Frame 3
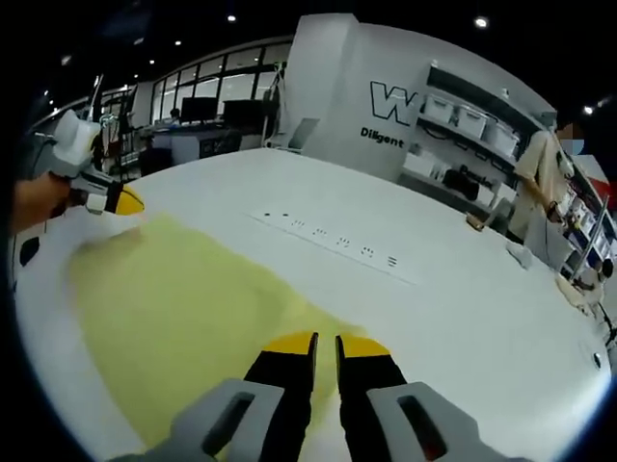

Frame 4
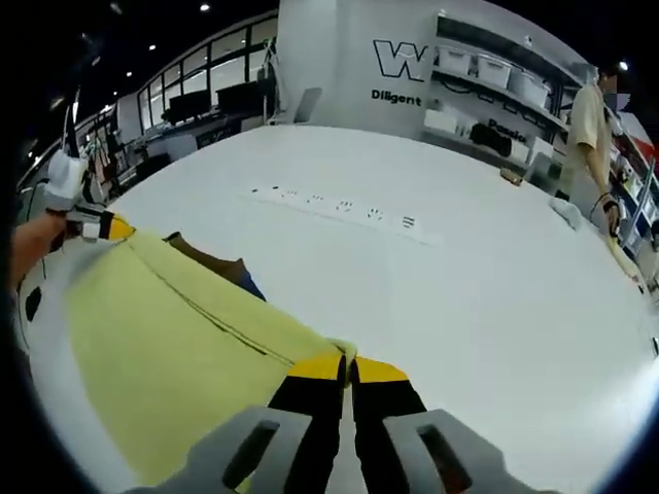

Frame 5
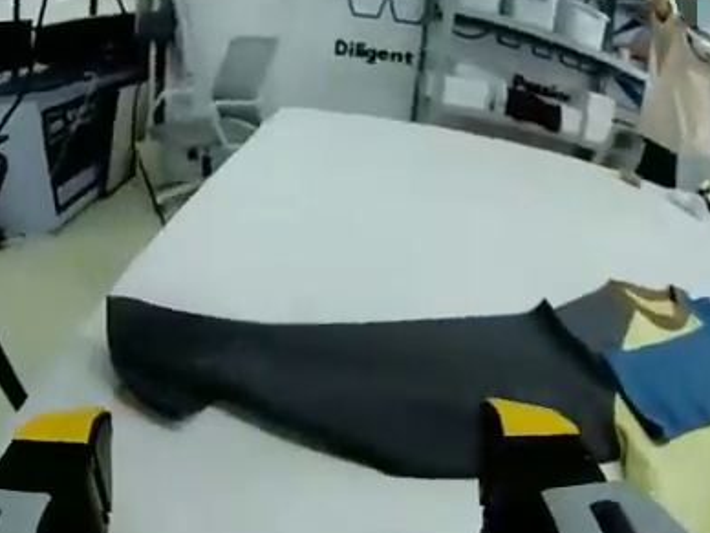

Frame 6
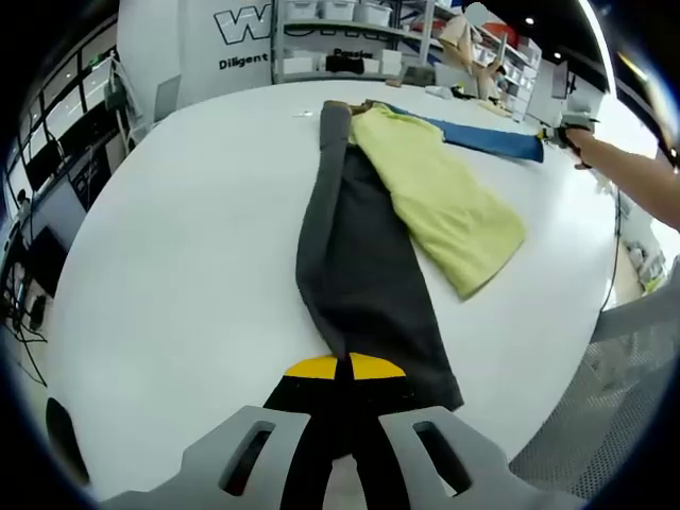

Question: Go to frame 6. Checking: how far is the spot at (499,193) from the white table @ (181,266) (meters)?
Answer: 0.38 m

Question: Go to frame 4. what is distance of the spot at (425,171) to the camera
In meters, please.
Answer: 0.41 m

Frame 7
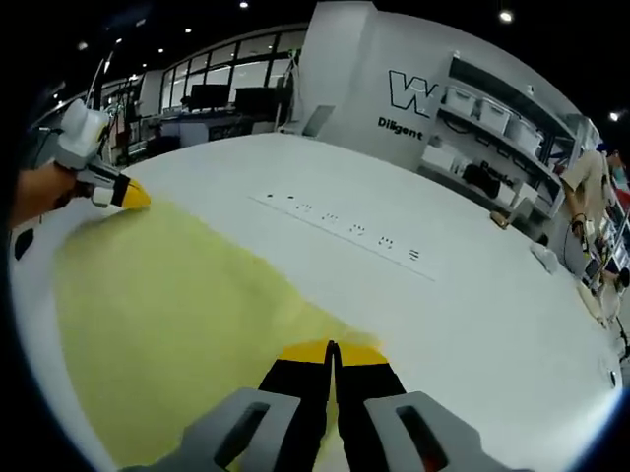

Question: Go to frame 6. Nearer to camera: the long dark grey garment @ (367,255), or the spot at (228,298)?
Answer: The spot at (228,298)

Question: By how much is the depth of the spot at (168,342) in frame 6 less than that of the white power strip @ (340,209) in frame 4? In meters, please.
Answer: 0.16 m

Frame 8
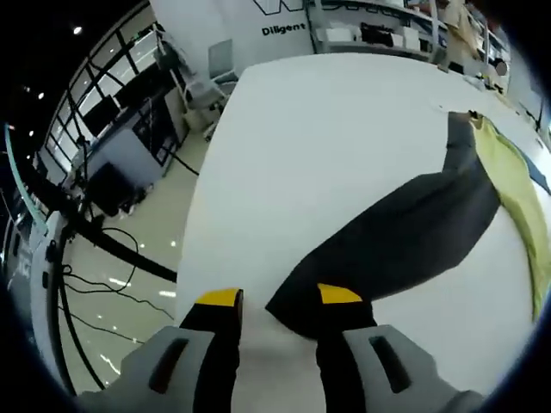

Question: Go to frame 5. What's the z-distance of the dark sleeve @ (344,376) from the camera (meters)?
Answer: 0.21 m

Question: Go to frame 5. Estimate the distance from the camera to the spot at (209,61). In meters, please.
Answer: 1.98 m

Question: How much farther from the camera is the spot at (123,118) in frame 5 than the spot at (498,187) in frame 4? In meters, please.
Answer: 1.40 m

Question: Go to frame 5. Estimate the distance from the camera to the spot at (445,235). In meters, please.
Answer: 0.40 m

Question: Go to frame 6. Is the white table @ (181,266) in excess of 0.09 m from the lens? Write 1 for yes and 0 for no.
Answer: 1

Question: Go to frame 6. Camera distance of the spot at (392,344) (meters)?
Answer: 0.12 m

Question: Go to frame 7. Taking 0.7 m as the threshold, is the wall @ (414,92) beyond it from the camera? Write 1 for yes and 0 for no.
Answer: 1

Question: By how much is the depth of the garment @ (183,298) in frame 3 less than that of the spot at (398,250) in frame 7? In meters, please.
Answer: 0.09 m

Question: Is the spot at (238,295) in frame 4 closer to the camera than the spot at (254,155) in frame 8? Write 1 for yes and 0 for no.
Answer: 1

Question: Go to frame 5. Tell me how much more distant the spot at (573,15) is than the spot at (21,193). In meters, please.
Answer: 0.26 m

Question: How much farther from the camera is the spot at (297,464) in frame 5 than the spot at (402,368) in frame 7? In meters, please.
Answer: 0.03 m

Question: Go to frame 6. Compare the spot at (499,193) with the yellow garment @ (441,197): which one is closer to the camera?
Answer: The yellow garment @ (441,197)

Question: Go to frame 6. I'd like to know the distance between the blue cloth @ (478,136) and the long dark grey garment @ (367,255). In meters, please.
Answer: 0.43 m

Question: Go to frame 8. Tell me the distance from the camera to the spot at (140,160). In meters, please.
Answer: 1.33 m

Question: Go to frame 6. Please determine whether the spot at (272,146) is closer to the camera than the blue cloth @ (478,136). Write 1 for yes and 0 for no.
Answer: 1

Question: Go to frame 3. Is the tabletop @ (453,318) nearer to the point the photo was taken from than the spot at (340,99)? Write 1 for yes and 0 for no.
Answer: 1

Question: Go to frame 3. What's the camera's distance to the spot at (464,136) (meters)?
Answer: 1.24 m

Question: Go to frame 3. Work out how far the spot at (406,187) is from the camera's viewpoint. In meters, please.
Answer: 2.06 m

